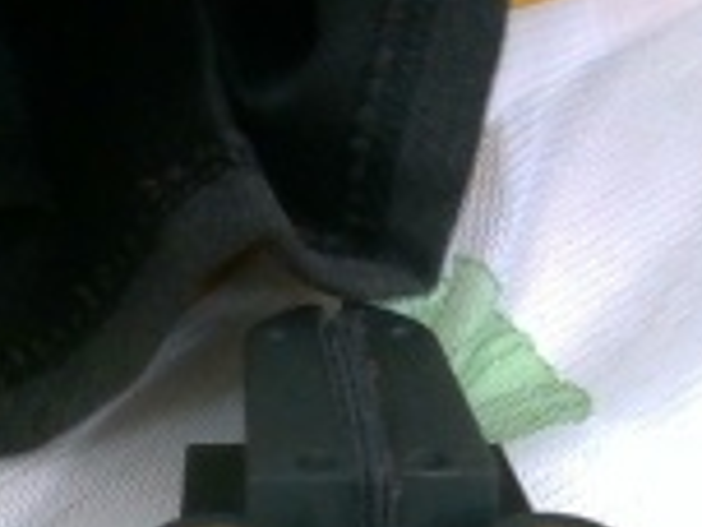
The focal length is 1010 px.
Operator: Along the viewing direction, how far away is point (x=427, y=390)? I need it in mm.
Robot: Looks like 95 mm.
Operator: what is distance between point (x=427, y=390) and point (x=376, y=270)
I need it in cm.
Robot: Approximately 4.0 cm.
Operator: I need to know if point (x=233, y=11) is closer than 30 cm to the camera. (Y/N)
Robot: Y
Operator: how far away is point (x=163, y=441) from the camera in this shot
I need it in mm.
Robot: Somewhere near 143 mm.
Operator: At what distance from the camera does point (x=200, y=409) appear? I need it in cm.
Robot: The camera is 14.6 cm from point (x=200, y=409).
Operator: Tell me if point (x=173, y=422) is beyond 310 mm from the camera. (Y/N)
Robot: N
